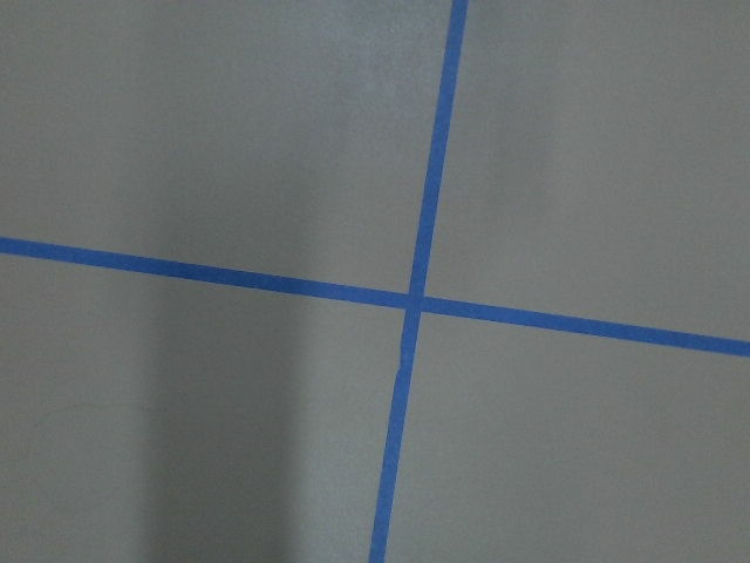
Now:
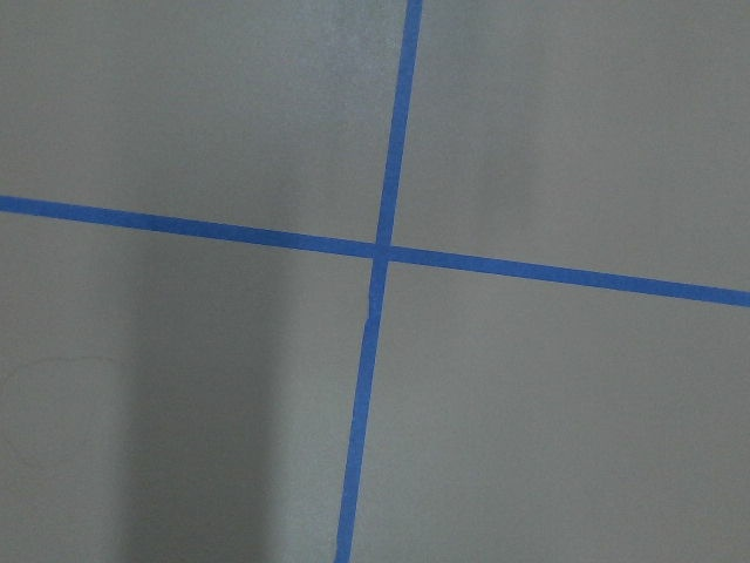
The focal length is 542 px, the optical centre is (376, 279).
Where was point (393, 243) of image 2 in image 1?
[426, 294]
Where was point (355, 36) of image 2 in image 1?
[391, 83]
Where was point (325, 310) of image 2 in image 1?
[356, 360]
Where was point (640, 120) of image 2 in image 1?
[682, 169]
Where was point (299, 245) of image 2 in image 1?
[331, 295]
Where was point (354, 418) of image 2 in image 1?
[384, 468]
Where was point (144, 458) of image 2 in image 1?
[175, 504]
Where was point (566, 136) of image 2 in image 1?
[605, 186]
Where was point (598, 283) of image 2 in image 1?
[634, 336]
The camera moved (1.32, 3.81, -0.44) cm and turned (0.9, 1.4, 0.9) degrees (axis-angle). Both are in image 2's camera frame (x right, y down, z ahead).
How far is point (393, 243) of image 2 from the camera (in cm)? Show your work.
Match in image 1: (426, 294)
Lens distortion: small
Without the rotation = (426, 294) rotated by (-0.9, -1.4, -0.9) degrees = (413, 302)
Parallax in y = 302 - 243 = 59 px
Pixels from centre = 302 - 279 = 23 px
Depth = (focal length * move down - pixels from centre * move ahead) / parallax = (542 * 3.81 - 23 * (-0.44)) / 59 = (2065.02 - (-10.12)) / 59 = 2075.14 / 59 = 35.2 cm
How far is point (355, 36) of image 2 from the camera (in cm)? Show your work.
Match in image 1: (391, 83)
Lens distortion: small
Without the rotation = (391, 83) rotated by (-0.9, -1.4, -0.9) degrees = (375, 93)
Parallax in y = 93 - 36 = 57 px
Pixels from centre = 93 - 279 = -186 px
Depth = (focal length * move down - pixels from centre * move ahead) / parallax = (542 * 3.81 - (-186) * (-0.44)) / 57 = (2065.02 - 81.84) / 57 = 1983.18 / 57 = 34.8 cm
